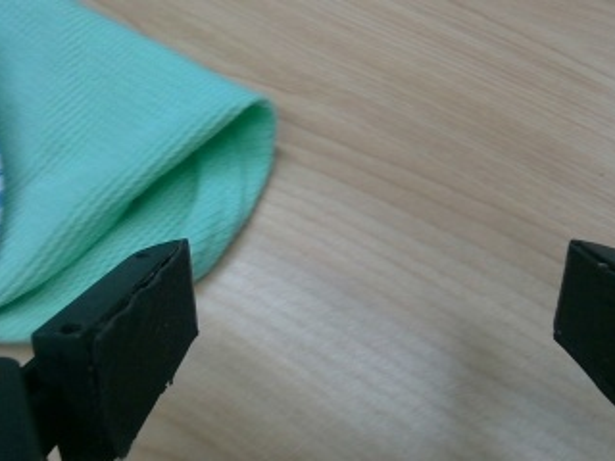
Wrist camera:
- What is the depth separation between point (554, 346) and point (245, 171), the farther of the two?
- Around 26 millimeters.
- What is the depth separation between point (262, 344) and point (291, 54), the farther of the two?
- Around 53 millimeters.
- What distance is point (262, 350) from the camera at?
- Around 120 millimeters.
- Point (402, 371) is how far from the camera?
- Around 116 millimeters.
